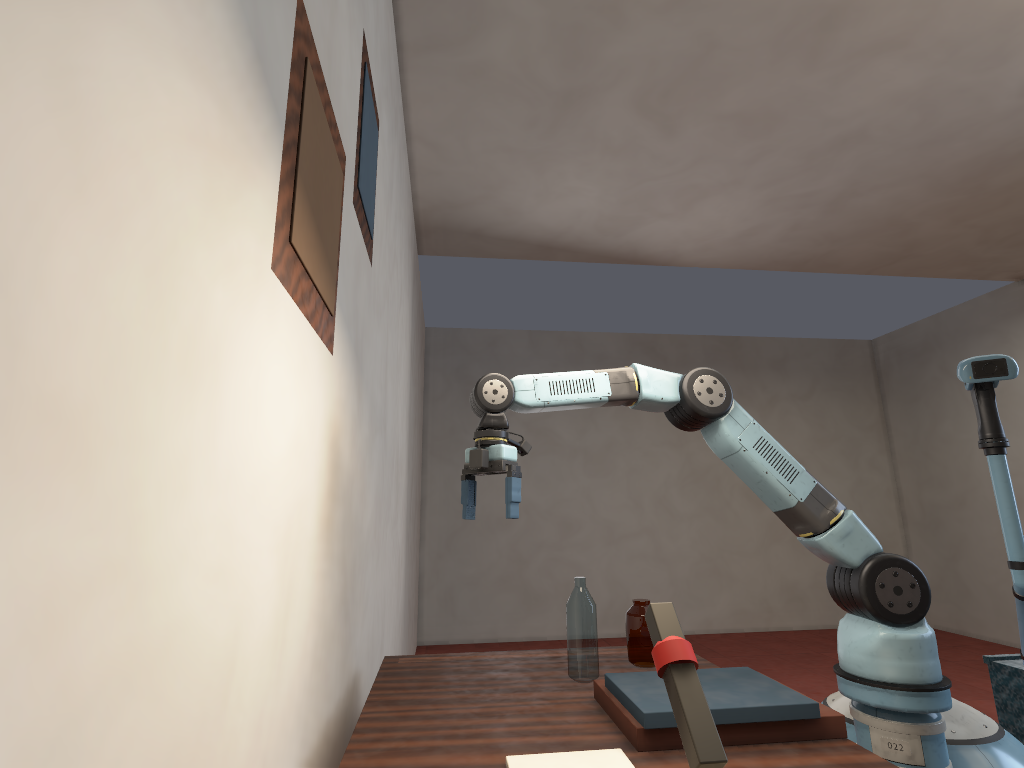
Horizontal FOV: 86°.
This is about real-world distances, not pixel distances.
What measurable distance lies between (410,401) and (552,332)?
8.486 ft

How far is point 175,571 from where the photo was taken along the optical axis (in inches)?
17.90

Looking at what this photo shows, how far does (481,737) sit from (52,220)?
0.946 meters

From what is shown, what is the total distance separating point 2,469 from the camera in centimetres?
27.5

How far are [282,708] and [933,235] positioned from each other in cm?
468.2

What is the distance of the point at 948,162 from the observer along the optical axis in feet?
9.799

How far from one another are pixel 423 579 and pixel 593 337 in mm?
2929

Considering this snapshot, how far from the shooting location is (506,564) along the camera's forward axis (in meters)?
5.114

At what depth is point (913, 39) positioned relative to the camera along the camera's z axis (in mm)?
2199

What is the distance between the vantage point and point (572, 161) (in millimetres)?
2940

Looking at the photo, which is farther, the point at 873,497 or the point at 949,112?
the point at 873,497

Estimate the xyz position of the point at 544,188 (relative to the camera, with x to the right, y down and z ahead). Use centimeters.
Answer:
(19.0, -114.3, 318.2)

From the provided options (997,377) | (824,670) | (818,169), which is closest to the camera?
(997,377)

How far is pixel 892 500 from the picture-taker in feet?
18.807

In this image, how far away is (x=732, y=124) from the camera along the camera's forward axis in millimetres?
2672

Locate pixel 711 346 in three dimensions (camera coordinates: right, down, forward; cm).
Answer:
(215.8, -40.6, 588.9)

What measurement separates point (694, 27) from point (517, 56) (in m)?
0.704

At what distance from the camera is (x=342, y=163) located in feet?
3.718

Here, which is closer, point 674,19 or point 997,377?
point 997,377

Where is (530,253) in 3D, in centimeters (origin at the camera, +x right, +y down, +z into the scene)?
(13.5, -95.4, 397.9)

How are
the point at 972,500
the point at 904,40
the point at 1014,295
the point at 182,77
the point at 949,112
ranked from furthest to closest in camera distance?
the point at 972,500 > the point at 1014,295 > the point at 949,112 > the point at 904,40 > the point at 182,77

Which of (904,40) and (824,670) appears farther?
(824,670)

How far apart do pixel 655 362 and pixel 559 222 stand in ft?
8.698
